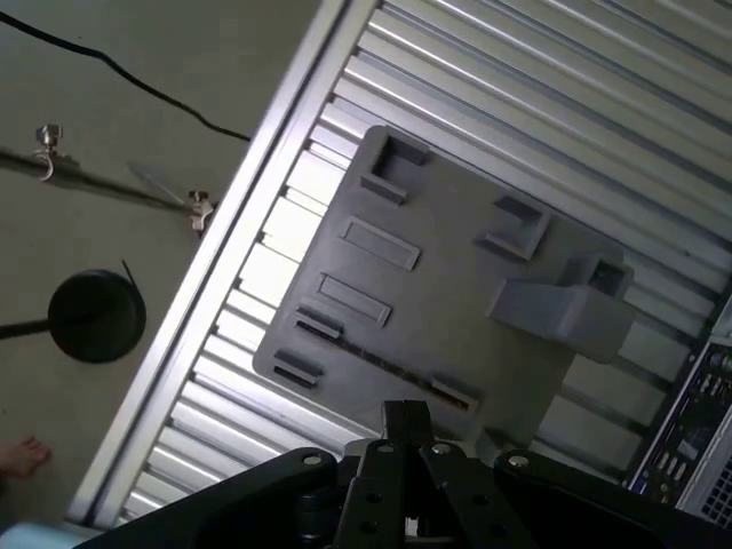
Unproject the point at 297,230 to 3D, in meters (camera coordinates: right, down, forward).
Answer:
(-0.052, -0.037, 0.343)

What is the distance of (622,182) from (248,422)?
1.118ft

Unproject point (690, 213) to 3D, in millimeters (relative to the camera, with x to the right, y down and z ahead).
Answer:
(249, -51, 344)

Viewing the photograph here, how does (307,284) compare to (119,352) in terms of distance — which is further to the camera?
(119,352)

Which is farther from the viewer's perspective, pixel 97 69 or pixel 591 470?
pixel 97 69

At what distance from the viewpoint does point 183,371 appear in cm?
34.4

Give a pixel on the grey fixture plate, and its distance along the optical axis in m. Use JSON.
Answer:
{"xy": [435, 287], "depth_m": 0.336}

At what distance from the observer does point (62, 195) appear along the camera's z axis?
112.8cm

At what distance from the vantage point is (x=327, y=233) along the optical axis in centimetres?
33.4

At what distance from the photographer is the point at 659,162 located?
1.124ft

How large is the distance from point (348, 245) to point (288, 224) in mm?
49

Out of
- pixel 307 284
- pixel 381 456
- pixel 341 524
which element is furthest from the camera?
pixel 307 284

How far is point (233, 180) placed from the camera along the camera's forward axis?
34.2 cm

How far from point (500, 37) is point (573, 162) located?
0.362 feet

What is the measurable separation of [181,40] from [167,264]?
0.56 metres

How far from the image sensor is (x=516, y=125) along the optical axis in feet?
1.12

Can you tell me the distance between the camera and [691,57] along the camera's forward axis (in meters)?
0.34

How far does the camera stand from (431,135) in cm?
34.2
